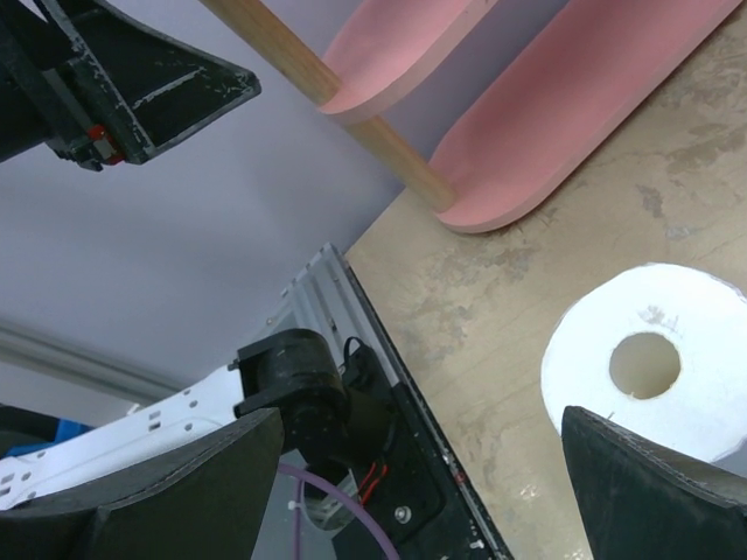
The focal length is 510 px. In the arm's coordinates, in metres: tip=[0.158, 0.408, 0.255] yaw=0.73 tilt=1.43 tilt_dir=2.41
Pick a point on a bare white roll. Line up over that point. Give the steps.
Bare white roll: pixel (662, 358)
Going straight down, the gripper lands at: (672, 540)
Gap right in the picture ≈ 0.044 m
Gap up in the picture ≈ 0.065 m
Picture right, in the arm's axes = (cos(yaw), sin(yaw)) = (cos(0.73), sin(0.73)) = (0.745, 0.667)
Picture up, in the arm's axes = (-sin(yaw), cos(yaw)) = (-0.667, 0.745)
Move = gap right * picture right + gap up * picture up = 0.044 * (0.745, 0.667) + 0.065 * (-0.667, 0.745) = (-0.011, 0.078) m
Target = tip + move = (0.158, 0.408) + (-0.011, 0.078) = (0.147, 0.486) m
Length of the move = sqrt((-0.011)^2 + 0.078^2) = 0.079 m
Lined up already (within 0.02 m)? 0.079 >= 0.02, so no
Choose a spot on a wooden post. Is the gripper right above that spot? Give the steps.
Wooden post: pixel (253, 22)
Going straight down, the gripper lands at: (672, 540)
Gap right in the picture ≈ -0.113 m
Gap up in the picture ≈ 0.315 m
Picture right, in the arm's axes = (cos(yaw), sin(yaw)) = (cos(0.73), sin(0.73)) = (0.745, 0.667)
Picture up, in the arm's axes = (-sin(yaw), cos(yaw)) = (-0.667, 0.745)
Move = gap right * picture right + gap up * picture up = -0.113 * (0.745, 0.667) + 0.315 * (-0.667, 0.745) = (-0.294, 0.159) m
Target = tip + move = (0.158, 0.408) + (-0.294, 0.159) = (-0.136, 0.567) m
Length of the move = sqrt((-0.294)^2 + 0.159^2) = 0.334 m
Lined up (within 0.02 m)? 0.334 >= 0.02, so no
